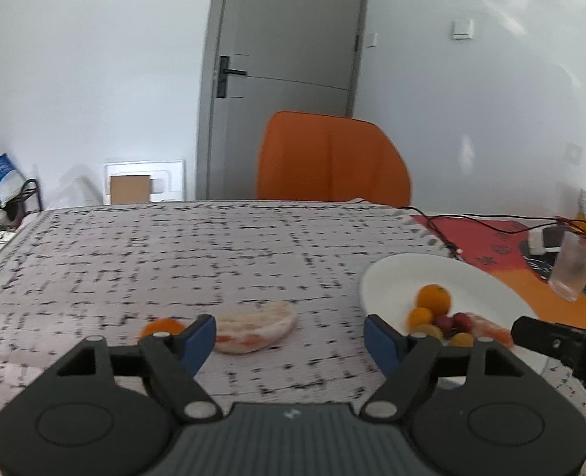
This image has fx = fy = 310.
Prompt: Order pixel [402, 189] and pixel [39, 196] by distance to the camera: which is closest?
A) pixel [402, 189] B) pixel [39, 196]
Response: A

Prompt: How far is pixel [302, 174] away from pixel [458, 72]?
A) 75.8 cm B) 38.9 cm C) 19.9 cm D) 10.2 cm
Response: A

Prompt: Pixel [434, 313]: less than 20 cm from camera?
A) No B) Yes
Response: A

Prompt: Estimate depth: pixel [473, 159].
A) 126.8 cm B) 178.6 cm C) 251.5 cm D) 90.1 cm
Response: D

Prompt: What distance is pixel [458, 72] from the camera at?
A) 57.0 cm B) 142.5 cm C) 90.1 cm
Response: C

